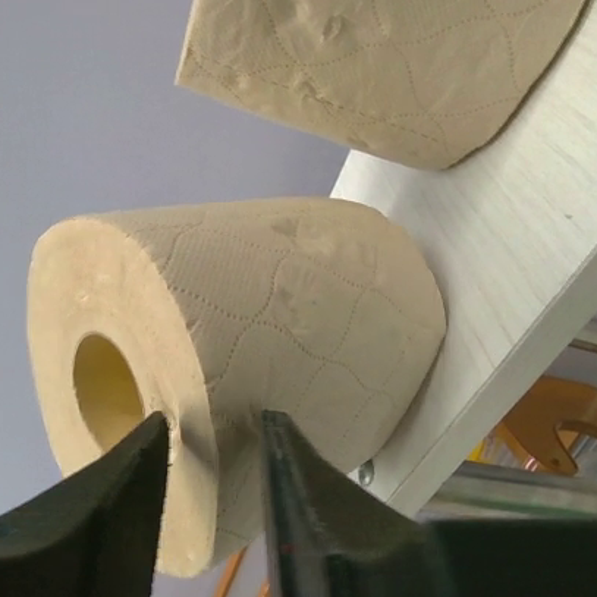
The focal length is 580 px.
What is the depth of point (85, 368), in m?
0.185
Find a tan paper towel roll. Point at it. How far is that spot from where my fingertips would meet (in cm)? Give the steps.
Where the fingertips would meet: at (215, 422), depth ≈ 14.9 cm
Tan paper towel roll: at (213, 314), depth ≈ 13.9 cm
Forward = object depth − fingertip depth = 13.9 − 14.9 = -1.0 cm
Right of the fingertips ≈ 0.0 cm
Down from the fingertips ≈ -2.7 cm
Total distance = √(forward² + right² + down²) = √((-1.0)² + 0.0² + (-2.7)²) = 2.9 cm
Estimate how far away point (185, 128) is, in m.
0.379
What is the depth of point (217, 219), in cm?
16.0
